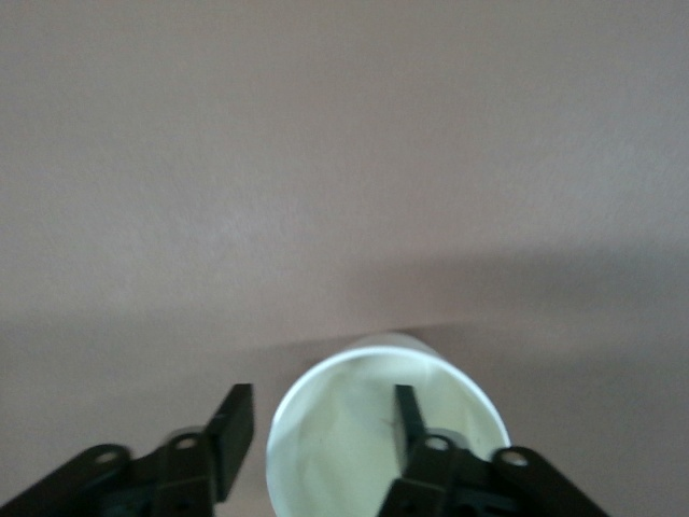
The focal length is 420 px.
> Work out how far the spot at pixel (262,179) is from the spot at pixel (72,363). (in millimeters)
~144 millimetres
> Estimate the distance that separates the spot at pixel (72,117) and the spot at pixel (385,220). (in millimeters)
~177 millimetres
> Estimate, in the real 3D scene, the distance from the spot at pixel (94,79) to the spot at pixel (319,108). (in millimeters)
~123 millimetres
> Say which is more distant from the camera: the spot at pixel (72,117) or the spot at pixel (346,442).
the spot at pixel (72,117)
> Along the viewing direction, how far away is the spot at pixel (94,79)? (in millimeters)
~222 millimetres
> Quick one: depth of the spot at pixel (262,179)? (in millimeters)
~216 millimetres
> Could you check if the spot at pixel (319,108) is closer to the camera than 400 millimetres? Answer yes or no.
yes
